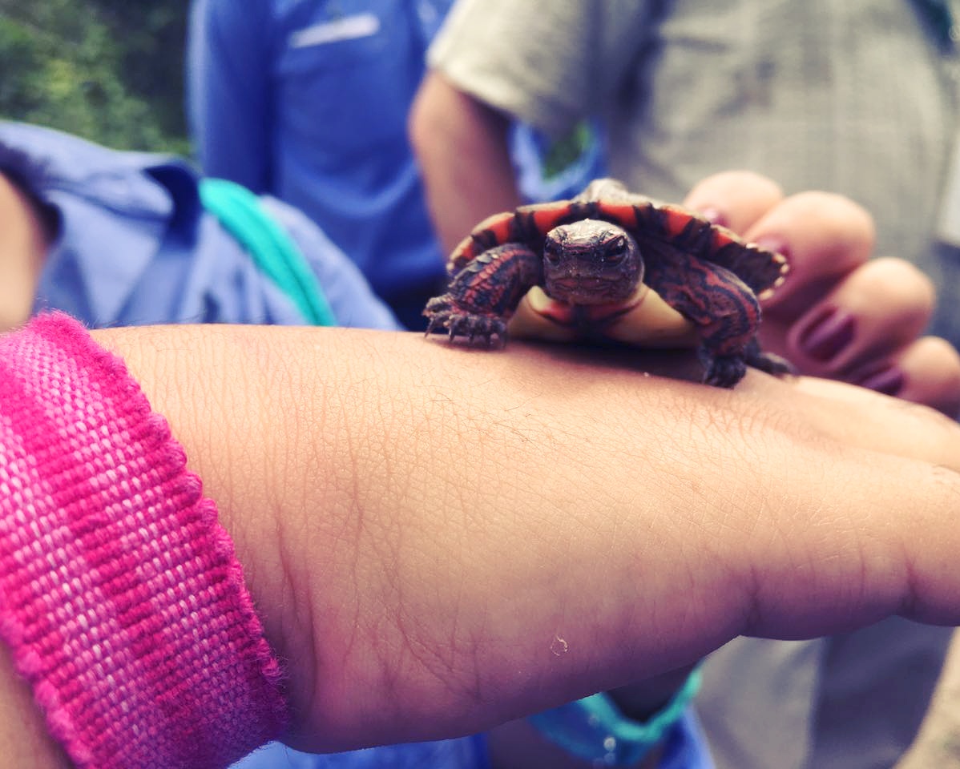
Please report the distance between the lens and the turtle shell. (in millimetres)

123

